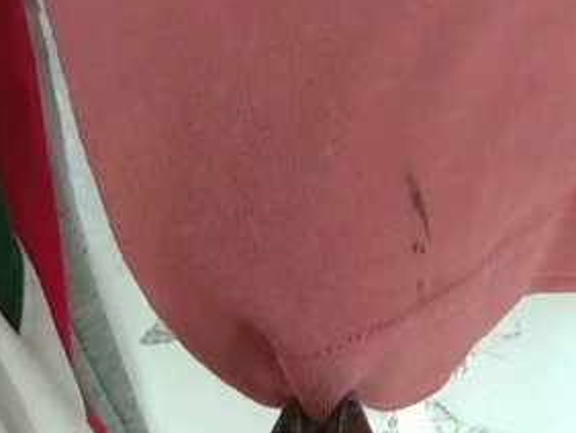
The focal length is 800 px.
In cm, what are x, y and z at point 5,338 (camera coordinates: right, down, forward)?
(-6.2, 2.7, 17.6)

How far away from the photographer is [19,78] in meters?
0.194

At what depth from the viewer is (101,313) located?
0.726ft

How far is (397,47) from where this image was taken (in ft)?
0.651

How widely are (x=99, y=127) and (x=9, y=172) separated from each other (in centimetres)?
2.5

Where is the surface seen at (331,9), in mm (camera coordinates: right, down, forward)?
(11, -48, 197)

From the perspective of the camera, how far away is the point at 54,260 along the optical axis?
20.2 cm

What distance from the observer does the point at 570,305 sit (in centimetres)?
23.7

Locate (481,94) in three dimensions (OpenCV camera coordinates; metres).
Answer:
(0.049, -0.031, 0.207)

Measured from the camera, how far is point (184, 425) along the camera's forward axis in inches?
9.24

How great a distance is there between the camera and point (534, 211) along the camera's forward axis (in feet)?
0.725

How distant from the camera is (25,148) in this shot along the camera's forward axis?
19.6cm

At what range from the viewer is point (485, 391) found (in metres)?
0.241
